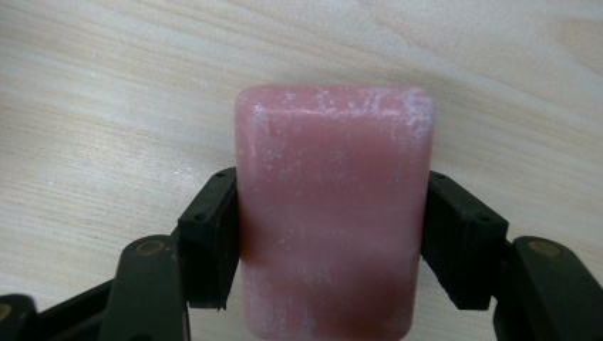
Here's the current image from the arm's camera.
- the wooden table at pixel <107, 107> depth (from camera): 11.0 centimeters
- distant one of point <242, 57>, point <394, 199>: Point <242, 57>
- Euclidean distance point <242, 57> to the wooden table at pixel <107, 107>: 5.3 centimeters
